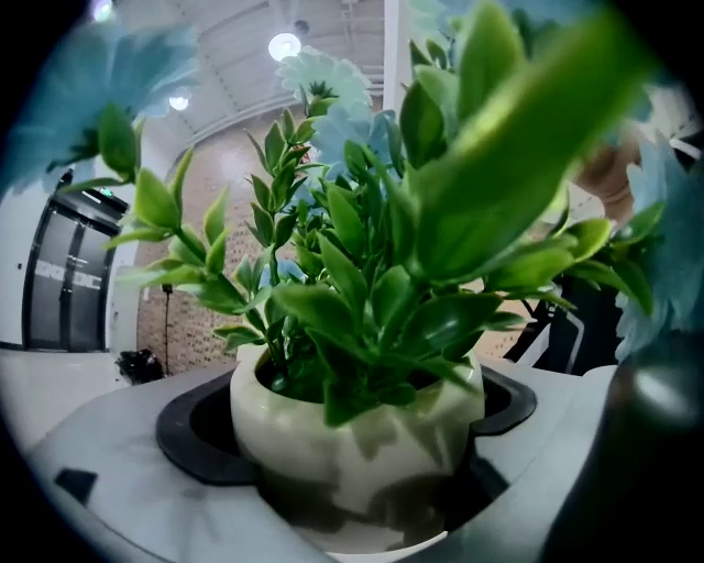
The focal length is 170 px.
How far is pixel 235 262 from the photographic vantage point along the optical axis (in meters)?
1.738

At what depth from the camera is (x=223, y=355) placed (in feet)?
4.953

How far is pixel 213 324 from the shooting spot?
1.588 m

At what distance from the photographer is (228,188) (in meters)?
2.004

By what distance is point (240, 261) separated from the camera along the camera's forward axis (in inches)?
68.28

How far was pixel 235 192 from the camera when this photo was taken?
1.969 m

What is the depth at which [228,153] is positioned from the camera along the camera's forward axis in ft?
7.284
